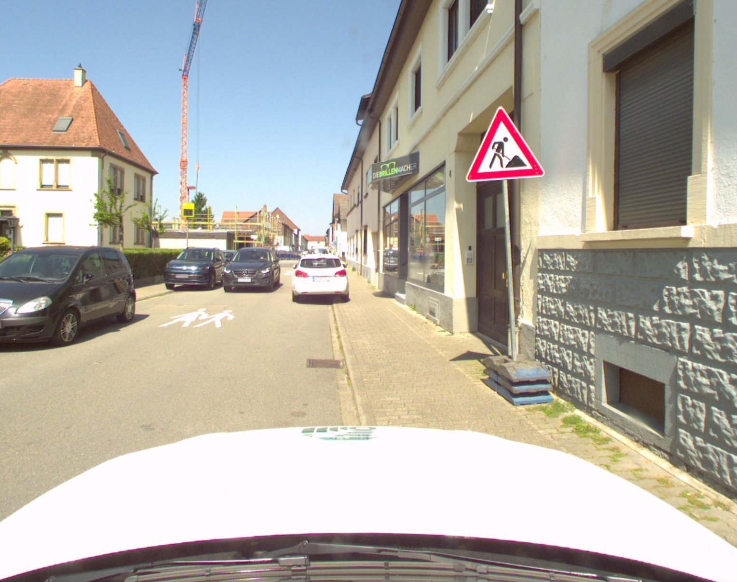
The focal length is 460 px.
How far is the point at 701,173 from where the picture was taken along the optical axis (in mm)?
3109

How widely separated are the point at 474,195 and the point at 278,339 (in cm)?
437

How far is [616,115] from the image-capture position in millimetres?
4067

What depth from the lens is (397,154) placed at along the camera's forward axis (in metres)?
14.8

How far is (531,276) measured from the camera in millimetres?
5520

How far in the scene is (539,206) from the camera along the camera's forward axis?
525 centimetres

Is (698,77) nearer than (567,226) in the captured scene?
Yes

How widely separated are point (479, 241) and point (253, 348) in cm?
436

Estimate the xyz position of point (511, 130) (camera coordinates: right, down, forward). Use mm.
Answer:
(1480, -1670, 4880)

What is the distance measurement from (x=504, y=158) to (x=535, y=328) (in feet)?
6.17

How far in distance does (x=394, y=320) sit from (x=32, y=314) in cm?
670

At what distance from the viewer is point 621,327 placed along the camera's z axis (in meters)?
3.87

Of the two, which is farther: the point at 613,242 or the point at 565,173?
the point at 565,173

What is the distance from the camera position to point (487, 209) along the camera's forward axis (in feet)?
28.0

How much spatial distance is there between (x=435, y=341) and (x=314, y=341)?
2.04 metres

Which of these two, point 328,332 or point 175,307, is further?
point 175,307

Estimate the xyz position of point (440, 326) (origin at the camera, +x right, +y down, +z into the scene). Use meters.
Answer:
(1.37, 0.65, 9.30)

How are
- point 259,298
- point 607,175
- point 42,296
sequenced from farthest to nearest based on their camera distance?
point 259,298 > point 42,296 > point 607,175

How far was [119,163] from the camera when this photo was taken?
31065 mm

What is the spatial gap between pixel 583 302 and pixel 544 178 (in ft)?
4.83

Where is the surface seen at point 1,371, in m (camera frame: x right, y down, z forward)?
(-4.49, 0.96, 5.43)

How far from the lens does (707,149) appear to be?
10.0ft

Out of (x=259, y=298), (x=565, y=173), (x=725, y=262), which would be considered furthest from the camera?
(x=259, y=298)
